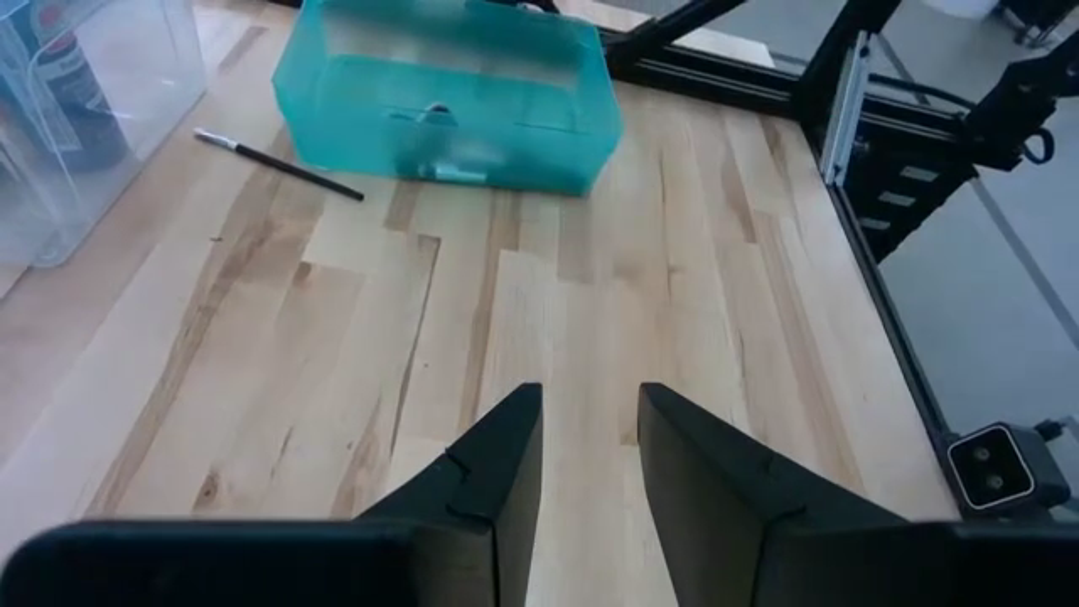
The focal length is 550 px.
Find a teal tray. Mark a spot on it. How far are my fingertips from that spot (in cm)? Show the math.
Where the fingertips would meet: pixel (594, 404), depth: about 11.0 cm
Teal tray: pixel (435, 90), depth: about 51.0 cm
Forward = object depth - fingertip depth = 51.0 - 11.0 = 40.0 cm
Right of the fingertips: about -11.2 cm
Down from the fingertips: about -22.4 cm
Total distance = sqrt(forward^2 + right^2 + down^2) = sqrt(40.0^2 + (-11.2)^2 + (-22.4)^2) = 47.2 cm
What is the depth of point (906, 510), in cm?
34.5
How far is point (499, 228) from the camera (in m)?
0.420
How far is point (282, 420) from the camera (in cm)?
29.8
